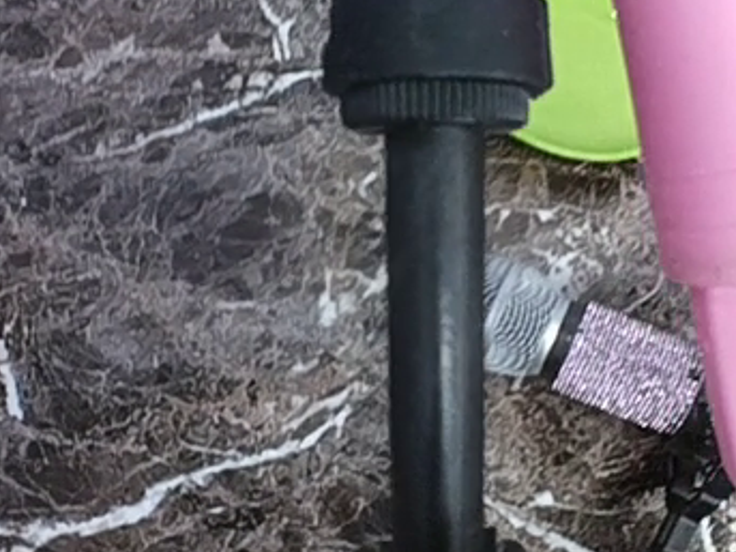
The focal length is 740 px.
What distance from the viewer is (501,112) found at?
74 mm

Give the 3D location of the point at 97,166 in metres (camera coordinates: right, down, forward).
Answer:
(-0.136, -0.052, 0.349)

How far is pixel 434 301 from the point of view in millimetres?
78

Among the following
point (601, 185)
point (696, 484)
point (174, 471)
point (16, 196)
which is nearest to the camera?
point (696, 484)

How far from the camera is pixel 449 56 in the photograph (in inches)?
2.77

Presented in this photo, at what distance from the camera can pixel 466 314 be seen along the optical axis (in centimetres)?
7.9

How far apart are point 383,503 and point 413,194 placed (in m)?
0.244

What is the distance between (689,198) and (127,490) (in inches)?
10.47

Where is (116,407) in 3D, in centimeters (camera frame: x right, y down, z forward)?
(-10.7, 5.7, 30.1)

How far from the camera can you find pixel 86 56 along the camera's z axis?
1.238 feet

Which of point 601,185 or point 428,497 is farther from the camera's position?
point 601,185

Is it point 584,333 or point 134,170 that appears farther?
point 134,170

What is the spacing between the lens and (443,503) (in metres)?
0.082

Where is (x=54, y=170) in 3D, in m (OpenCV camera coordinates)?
(-0.158, -0.049, 0.345)

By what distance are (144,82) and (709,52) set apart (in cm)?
35.1

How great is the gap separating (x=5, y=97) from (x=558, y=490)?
34.1 cm

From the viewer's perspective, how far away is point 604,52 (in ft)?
1.374

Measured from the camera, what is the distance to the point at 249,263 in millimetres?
338

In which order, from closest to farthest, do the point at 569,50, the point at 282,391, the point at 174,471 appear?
the point at 174,471 < the point at 282,391 < the point at 569,50

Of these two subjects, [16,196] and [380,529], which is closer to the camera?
[380,529]

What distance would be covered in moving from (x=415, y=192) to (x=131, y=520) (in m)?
0.253

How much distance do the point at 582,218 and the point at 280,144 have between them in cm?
16.1

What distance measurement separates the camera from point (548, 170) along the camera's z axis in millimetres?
384
